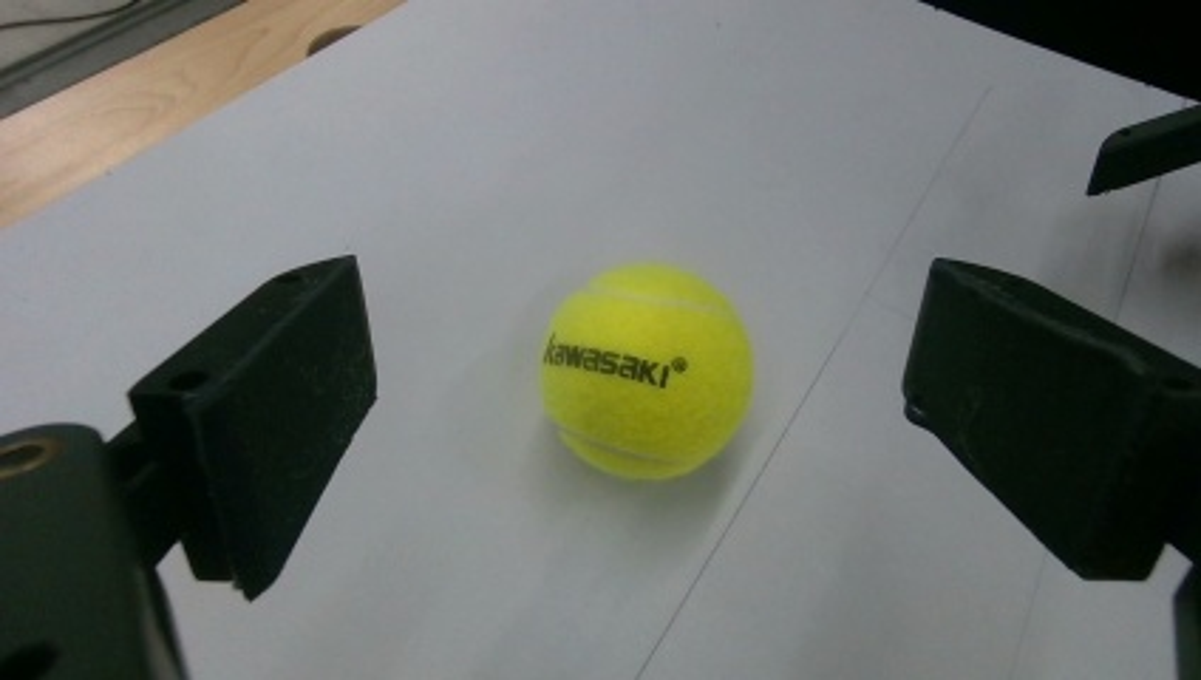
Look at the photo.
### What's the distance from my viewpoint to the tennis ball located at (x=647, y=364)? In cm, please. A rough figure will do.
Somewhere near 16 cm.

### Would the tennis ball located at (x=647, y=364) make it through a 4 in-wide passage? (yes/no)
Yes

